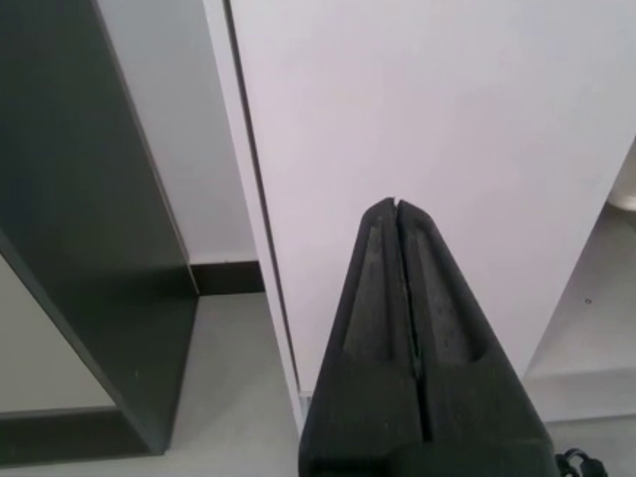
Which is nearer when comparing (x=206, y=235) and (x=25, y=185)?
(x=25, y=185)

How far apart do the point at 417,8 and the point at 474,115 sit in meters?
0.069

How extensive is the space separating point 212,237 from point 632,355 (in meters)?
0.533

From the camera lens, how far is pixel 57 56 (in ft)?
1.334

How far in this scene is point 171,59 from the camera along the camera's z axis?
508 millimetres

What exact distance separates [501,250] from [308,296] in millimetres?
150

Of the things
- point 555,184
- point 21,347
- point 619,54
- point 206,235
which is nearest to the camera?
point 619,54

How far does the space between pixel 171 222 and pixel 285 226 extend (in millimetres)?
365

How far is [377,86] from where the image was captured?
0.252m

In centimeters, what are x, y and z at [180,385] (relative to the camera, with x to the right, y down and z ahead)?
(-17.7, 19.1, 63.4)

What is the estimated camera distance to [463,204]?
307 mm

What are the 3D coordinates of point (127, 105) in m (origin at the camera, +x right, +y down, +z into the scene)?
(-0.206, -0.145, 0.535)

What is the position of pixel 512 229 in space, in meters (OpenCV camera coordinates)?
(0.136, -0.006, 0.322)

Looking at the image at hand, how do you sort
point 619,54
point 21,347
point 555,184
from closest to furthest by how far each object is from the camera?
point 619,54
point 555,184
point 21,347

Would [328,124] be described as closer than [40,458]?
Yes

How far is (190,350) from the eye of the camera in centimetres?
67.3

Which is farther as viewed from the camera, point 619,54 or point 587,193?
point 587,193

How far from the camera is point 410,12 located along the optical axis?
0.737ft

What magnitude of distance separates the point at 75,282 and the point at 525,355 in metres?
0.405

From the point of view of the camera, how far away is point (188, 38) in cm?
49.3

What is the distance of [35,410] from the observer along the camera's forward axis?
0.488 metres

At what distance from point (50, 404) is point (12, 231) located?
223mm

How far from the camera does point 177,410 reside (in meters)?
0.614
